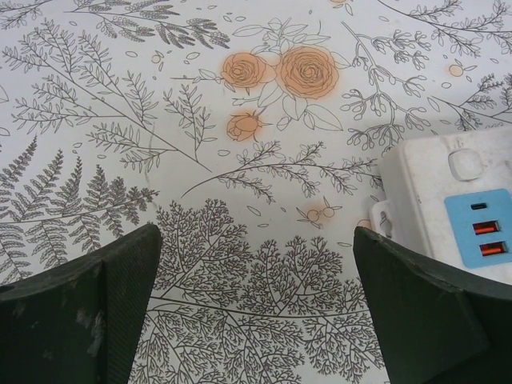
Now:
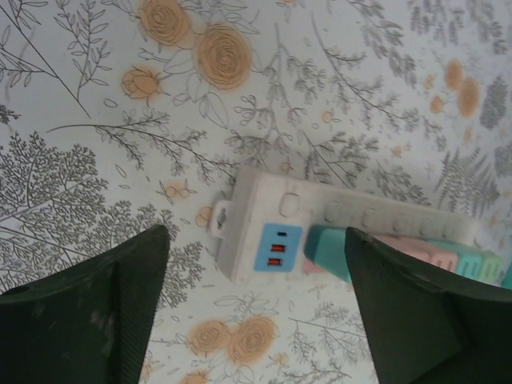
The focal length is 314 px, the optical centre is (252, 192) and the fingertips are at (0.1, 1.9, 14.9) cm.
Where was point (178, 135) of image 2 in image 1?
[296, 156]
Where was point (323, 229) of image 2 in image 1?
out of view
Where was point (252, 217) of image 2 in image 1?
[420, 195]
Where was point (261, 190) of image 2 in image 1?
[413, 158]
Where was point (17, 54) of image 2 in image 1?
[147, 145]
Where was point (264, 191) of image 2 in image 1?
[418, 159]
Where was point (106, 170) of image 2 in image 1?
[240, 215]
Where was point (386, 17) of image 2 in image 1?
out of view
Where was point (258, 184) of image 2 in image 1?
[406, 153]
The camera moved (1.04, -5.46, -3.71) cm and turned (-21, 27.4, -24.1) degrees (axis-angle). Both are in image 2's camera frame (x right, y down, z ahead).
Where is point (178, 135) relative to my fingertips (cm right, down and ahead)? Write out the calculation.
In image 1: (296, 156)
Lens distortion: small
With the camera's turn undone = (296, 156) rotated by (21, -27.4, 24.1) degrees = (181, 17)
Disparity in y = 17 - 135 = -118 px
Pixels from centre = 17 - 192 = -175 px
Depth = (focal length * move down - pixels from centre * move ahead) / disparity = (314 * (-5.46) - (-175) * (-3.71)) / (-118) = (-1714.44 - 649.25) / (-118) = -2363.69 / (-118) = 20.0 cm
Right of the camera = (x - centre x) * depth / focal length = (178 - 252) * 20.0 / 314 = -4.7 cm
Down from the camera = (y - centre y) * depth / focal length = (135 - 192) * 20.0 / 314 = -3.6 cm
Offset = (right, down, depth) - fingertips = (-4.7, -3.6, 20.0) - (0.1, 1.9, 14.9) = (-4.8, -5.5, 5.1) cm
Between the fingers? no
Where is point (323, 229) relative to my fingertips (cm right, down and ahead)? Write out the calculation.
In image 1: out of view, so can't triangulate
Depth by eye ≈ 21.9 cm
Right of the camera = (x - centre x) * depth / focal length = (323 - 252) * 21.9 / 314 = 5.0 cm
Down from the camera = (y - centre y) * depth / focal length = (229 - 192) * 21.9 / 314 = 2.6 cm
Offset = (right, down, depth) - fingertips = (5.0, 2.6, 21.9) - (0.1, 1.9, 14.9) = (4.9, 0.7, 7.0) cm
Between the fingers? no
